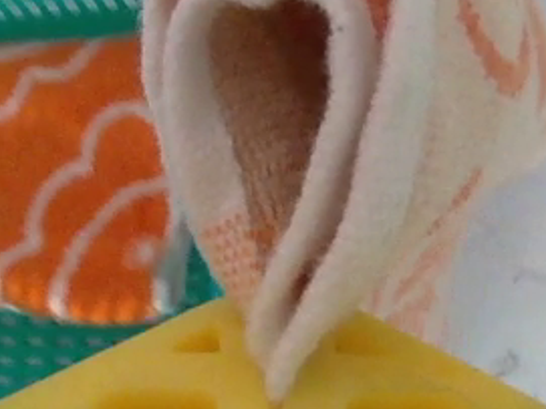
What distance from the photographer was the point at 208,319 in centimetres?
8.8

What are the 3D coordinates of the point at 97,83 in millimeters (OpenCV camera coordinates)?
(-82, -57, 367)

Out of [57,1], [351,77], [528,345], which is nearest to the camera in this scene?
[351,77]

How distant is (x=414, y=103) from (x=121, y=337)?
0.323 meters

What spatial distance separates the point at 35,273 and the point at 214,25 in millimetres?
290

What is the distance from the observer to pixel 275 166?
0.081 meters

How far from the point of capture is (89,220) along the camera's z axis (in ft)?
1.142

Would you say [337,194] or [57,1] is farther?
[57,1]

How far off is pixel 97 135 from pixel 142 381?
296 mm

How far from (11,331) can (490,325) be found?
8.75 inches

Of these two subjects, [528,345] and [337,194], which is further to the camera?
[528,345]

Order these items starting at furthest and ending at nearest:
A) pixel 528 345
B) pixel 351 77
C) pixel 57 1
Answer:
pixel 57 1
pixel 528 345
pixel 351 77

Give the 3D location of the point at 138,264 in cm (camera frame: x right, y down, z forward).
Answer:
(-5.6, 2.4, 33.2)

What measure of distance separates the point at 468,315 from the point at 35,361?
0.657 feet

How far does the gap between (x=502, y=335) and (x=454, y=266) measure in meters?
0.034

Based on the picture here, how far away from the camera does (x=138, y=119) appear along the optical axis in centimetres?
35.3

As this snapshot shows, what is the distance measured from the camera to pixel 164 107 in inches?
2.99

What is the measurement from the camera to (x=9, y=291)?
1.129ft

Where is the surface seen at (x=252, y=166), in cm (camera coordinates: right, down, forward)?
(-0.2, -0.4, 7.9)

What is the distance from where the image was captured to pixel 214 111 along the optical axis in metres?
0.077

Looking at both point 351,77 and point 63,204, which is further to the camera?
point 63,204

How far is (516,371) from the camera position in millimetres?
339

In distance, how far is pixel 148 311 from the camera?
1.069 feet
